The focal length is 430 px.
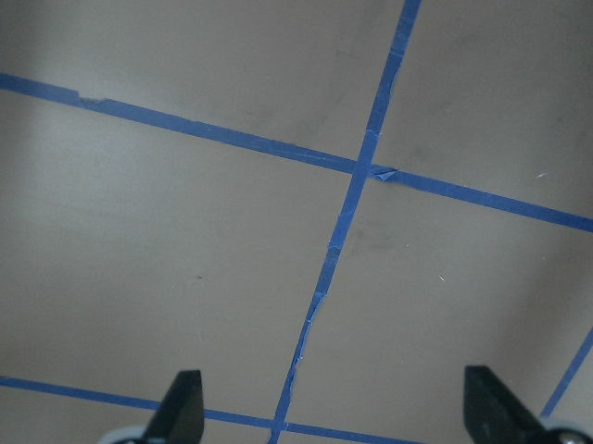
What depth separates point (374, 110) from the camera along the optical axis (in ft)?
0.929

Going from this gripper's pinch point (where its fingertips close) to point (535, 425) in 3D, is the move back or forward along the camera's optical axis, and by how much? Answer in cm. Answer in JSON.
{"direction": "back", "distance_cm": 5.0}

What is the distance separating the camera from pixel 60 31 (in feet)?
0.840

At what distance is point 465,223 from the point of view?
317mm

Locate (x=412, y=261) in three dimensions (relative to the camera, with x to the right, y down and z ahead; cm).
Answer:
(8.7, 2.9, 32.6)

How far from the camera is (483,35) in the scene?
10.63 inches

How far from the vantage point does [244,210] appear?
303mm

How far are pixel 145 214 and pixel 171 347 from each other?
0.113m

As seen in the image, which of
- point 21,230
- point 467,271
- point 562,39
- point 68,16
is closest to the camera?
point 68,16

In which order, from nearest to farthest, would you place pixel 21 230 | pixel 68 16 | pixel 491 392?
pixel 491 392 < pixel 68 16 < pixel 21 230

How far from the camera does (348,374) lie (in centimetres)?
36.1

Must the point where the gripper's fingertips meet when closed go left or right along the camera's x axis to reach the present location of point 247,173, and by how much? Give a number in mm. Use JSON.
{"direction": "left", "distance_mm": 46}

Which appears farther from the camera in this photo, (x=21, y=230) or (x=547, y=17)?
(x=21, y=230)

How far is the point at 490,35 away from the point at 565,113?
0.077 m

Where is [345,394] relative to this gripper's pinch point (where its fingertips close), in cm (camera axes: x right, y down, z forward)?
(2.8, 8.9, 20.9)

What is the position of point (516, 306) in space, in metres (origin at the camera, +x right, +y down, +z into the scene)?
(0.176, 0.067, 0.346)

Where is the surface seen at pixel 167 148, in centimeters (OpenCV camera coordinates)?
(-8.6, -5.0, 28.5)

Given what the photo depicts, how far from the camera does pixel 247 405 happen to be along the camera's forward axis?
36.8cm

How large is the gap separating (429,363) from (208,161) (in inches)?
9.65

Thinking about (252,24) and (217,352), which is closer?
(252,24)

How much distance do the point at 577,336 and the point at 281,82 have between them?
0.320 metres

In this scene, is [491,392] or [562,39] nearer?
[491,392]

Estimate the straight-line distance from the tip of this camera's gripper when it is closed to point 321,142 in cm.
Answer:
17.1

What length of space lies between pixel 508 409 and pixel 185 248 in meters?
0.241

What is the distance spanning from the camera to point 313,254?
31.9 centimetres

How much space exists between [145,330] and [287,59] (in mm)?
227

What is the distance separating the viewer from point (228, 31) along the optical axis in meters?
0.261
